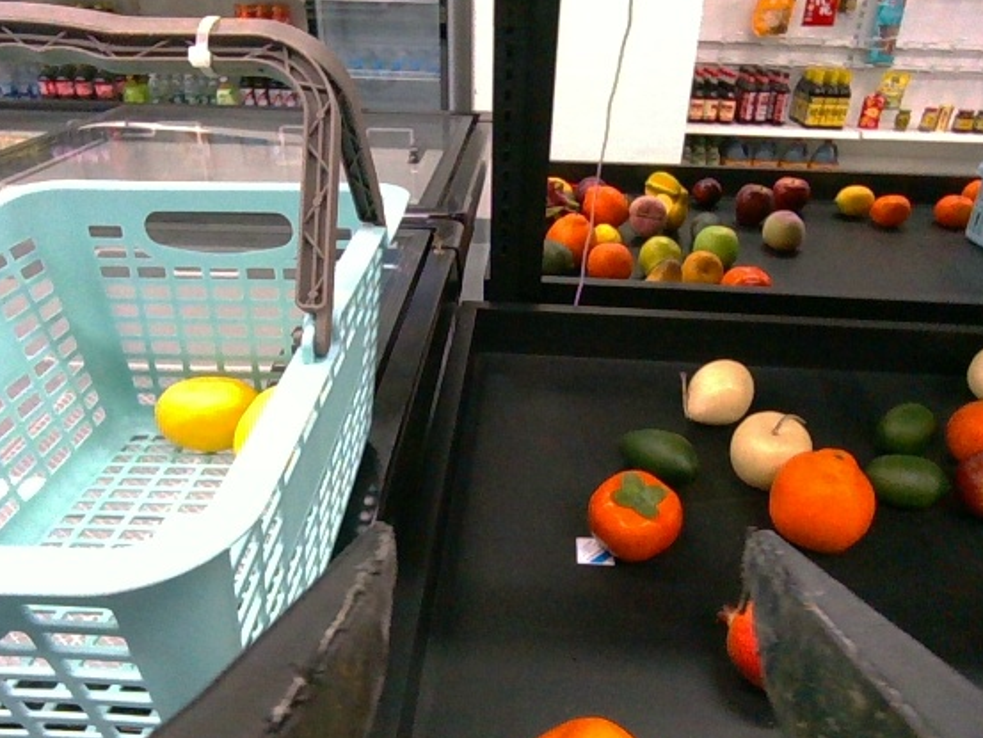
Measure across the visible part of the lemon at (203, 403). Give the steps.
True size ≈ 5.6 cm
Edges: (182, 446), (217, 376)
Apparent size = √((217 - 182)² + (446 - 376)²) = 78 px
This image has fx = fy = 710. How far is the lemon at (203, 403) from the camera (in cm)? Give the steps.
Distance = focal length × true size / apparent size = 710 × 5.6 / 78 = 51.0 cm
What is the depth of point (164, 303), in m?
0.521
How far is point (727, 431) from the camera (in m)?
0.860
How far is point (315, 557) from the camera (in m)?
0.360
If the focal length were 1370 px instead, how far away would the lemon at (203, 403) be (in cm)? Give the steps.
Distance = focal length × true size / apparent size = 1370 × 5.6 / 78 = 98.4 cm
